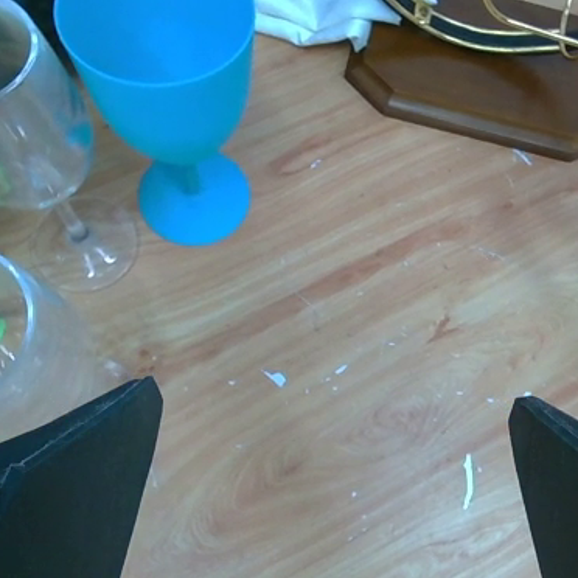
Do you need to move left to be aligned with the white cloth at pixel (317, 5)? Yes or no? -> Yes.
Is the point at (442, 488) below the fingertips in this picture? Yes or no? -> Yes.
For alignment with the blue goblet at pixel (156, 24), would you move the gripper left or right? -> Left.
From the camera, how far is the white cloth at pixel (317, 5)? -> 0.456 meters.
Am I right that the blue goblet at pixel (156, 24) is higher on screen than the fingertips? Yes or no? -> Yes.
